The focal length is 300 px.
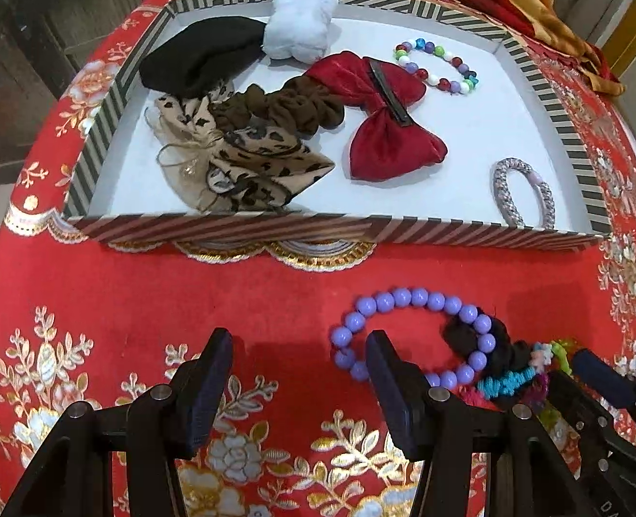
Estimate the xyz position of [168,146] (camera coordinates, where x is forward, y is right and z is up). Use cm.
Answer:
(15.4, -8.8, 6.8)

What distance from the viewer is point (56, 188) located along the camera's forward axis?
0.143m

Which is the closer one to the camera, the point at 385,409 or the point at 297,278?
the point at 385,409

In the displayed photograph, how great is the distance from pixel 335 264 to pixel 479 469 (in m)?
0.146

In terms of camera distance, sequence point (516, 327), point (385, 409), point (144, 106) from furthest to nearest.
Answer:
point (144, 106) → point (516, 327) → point (385, 409)

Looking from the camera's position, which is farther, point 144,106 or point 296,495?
point 144,106

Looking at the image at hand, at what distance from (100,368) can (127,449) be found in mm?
99

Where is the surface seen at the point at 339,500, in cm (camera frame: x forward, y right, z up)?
(11.1, 1.3, -12.0)

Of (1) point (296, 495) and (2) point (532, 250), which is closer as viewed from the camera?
(1) point (296, 495)

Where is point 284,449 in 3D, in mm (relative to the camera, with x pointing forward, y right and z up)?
(118, -14, -89)

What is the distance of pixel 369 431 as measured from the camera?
12.3cm

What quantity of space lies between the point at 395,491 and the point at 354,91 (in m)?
0.228

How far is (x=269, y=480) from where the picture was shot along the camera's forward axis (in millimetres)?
112

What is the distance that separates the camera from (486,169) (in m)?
0.168

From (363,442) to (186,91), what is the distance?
0.682 ft

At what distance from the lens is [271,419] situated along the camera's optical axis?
0.400ft

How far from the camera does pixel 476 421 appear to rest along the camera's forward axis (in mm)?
69

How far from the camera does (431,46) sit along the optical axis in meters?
0.196

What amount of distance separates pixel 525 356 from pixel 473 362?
0.033 meters

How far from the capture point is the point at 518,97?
0.202 metres

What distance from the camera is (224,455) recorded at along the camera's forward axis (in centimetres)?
11.4

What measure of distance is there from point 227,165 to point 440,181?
0.119 meters

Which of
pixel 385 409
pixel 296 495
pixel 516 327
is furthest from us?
pixel 516 327
